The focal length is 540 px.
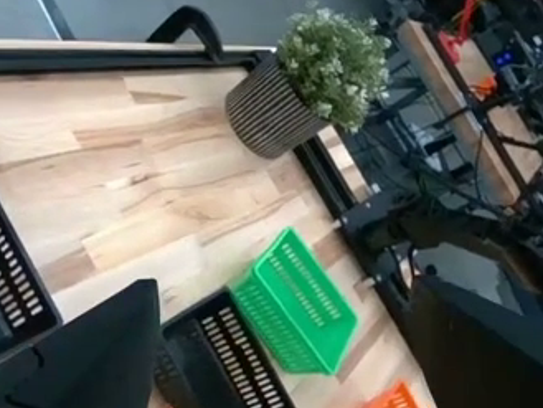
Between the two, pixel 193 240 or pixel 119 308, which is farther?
pixel 193 240

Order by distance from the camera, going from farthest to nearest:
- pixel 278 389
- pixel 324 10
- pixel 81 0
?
1. pixel 81 0
2. pixel 324 10
3. pixel 278 389

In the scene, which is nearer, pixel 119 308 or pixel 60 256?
pixel 119 308

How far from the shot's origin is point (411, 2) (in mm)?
4234

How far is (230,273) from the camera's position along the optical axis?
65.3 cm

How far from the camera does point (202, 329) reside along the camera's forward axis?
22.17 inches

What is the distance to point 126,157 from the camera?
0.608m

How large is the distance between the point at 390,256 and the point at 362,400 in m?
0.268

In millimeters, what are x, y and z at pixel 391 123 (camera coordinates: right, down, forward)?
(698, -474, 3196)

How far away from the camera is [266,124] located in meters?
0.785

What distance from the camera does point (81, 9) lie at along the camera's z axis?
1985 millimetres

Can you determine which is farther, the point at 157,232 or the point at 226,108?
the point at 226,108

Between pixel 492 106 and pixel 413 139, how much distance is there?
1062mm

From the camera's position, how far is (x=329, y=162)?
0.959 m

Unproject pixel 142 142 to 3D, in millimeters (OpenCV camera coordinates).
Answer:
(-158, -74, 642)

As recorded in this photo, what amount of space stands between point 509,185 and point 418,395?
1391 millimetres

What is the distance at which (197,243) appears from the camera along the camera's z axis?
632mm

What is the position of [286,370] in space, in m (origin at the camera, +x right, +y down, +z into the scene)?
(0.016, 0.197, 0.633)

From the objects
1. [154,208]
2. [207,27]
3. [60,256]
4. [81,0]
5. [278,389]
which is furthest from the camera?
[81,0]

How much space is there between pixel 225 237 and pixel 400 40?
168.8 centimetres

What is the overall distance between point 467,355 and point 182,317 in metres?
0.430

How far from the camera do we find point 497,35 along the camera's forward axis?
11.629ft
